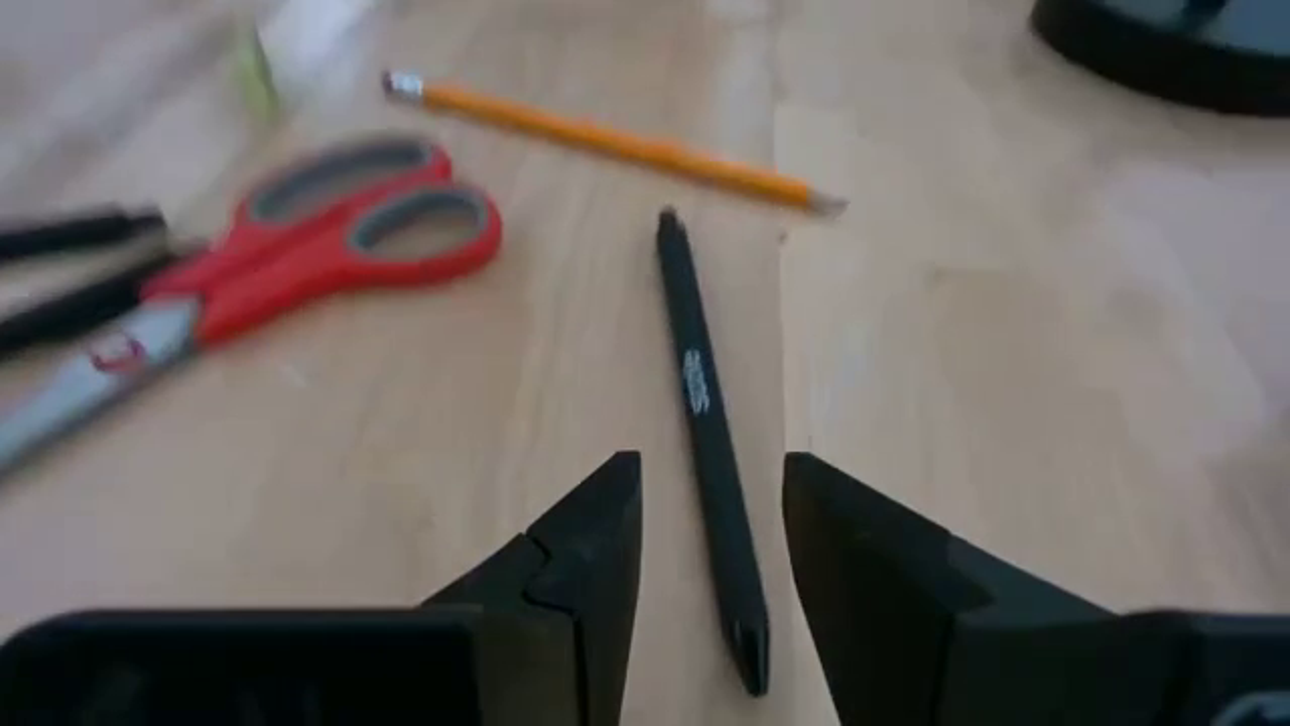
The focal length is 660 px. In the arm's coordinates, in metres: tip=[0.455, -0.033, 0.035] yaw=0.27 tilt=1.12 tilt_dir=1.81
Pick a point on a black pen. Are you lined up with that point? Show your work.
Black pen: at (732, 557)
Going straight down, the gripper lands at: (688, 581)
Offset right in the picture ≈ 0.009 m
Offset up in the picture ≈ 0.003 m
Picture right, in the arm's axes = (cos(yaw), sin(yaw)) = (cos(0.27), sin(0.27)) = (0.964, 0.267)
Picture up, in the arm's axes = (-sin(yaw), cos(yaw)) = (-0.267, 0.964)
Move = offset right × picture right + offset up × picture up = 0.009 × (0.964, 0.267) + 0.003 × (-0.267, 0.964) = (0.008, 0.005) m
Target = tip + move = (0.455, -0.033) + (0.008, 0.005) = (0.463, -0.028) m
Length of the move = √(0.008² + 0.005²) = 0.009 m
Lined up (within 0.02 m)? 0.009 < 0.02, so yes
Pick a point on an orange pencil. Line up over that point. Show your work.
Orange pencil: at (652, 152)
Going straight down, the gripper lands at: (688, 581)
Offset right in the picture ≈ -0.007 m
Offset up in the picture ≈ 0.159 m
Picture right, in the arm's axes = (cos(yaw), sin(yaw)) = (cos(0.27), sin(0.27)) = (0.964, 0.267)
Picture up, in the arm's axes = (-sin(yaw), cos(yaw)) = (-0.267, 0.964)
Move = offset right × picture right + offset up × picture up = -0.007 × (0.964, 0.267) + 0.159 × (-0.267, 0.964) = (-0.049, 0.151) m
Target = tip + move = (0.455, -0.033) + (-0.049, 0.151) = (0.406, 0.118) m
Length of the move = √((-0.049)² + 0.151²) = 0.159 m
Lined up before the move (within 0.02 m)? 0.159 ≥ 0.02, so no
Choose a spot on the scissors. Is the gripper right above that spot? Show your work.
Scissors: at (297, 249)
Going straight down, the gripper lands at: (688, 581)
Offset right in the picture ≈ -0.109 m
Offset up in the picture ≈ 0.089 m
Picture right, in the arm's axes = (cos(yaw), sin(yaw)) = (cos(0.27), sin(0.27)) = (0.964, 0.267)
Picture up, in the arm's axes = (-sin(yaw), cos(yaw)) = (-0.267, 0.964)
Move = offset right × picture right + offset up × picture up = -0.109 × (0.964, 0.267) + 0.089 × (-0.267, 0.964) = (-0.129, 0.057) m
Target = tip + move = (0.455, -0.033) + (-0.129, 0.057) = (0.326, 0.024) m
Length of the move = √((-0.129)² + 0.057²) = 0.141 m
Lined up (within 0.02 m)? 0.141 ≥ 0.02, so no
